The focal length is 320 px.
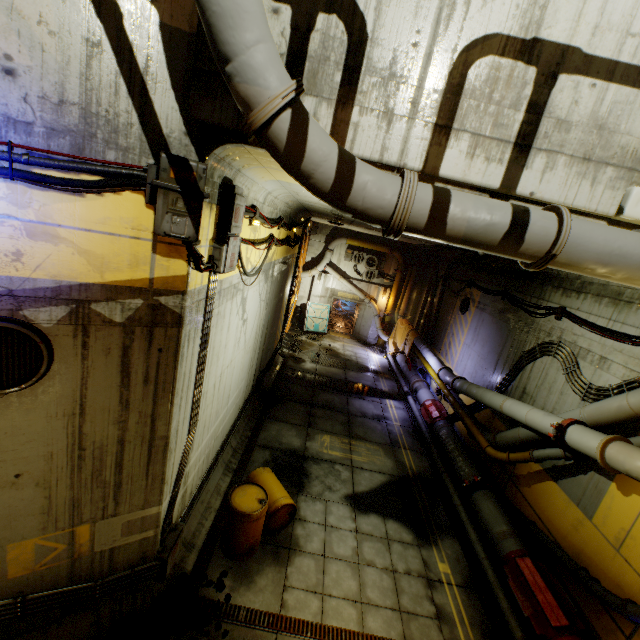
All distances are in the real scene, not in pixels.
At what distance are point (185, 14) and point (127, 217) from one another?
6.71 ft

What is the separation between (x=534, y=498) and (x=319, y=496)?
5.56m

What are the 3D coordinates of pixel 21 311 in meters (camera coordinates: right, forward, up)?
(-2.99, 3.21, 0.09)

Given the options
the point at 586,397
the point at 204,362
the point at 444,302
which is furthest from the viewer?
the point at 444,302

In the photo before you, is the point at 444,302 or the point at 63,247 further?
the point at 444,302

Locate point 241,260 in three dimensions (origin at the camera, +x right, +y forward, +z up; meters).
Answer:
(-1.38, 5.62, 1.05)

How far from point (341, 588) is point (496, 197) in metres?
7.26

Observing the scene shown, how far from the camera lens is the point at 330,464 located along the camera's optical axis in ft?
31.3

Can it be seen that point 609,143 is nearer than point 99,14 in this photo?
No

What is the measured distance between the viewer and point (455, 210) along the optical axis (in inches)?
116

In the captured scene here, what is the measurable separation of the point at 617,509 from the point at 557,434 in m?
1.76

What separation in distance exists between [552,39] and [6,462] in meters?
7.17

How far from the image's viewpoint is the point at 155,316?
3.88 metres

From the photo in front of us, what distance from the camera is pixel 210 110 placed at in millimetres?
3369

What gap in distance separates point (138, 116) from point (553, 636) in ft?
32.5

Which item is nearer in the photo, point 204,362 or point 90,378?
point 90,378

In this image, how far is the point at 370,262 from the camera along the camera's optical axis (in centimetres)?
2088

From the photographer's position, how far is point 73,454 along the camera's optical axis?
3.91 m

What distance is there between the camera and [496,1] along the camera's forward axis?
303 centimetres

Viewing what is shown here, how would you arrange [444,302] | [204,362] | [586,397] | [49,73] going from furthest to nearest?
[444,302] > [586,397] > [204,362] > [49,73]

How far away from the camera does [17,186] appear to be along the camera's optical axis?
2902 millimetres

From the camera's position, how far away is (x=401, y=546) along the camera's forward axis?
7406 mm

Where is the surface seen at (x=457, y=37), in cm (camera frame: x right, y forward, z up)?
(134, 311, 274)
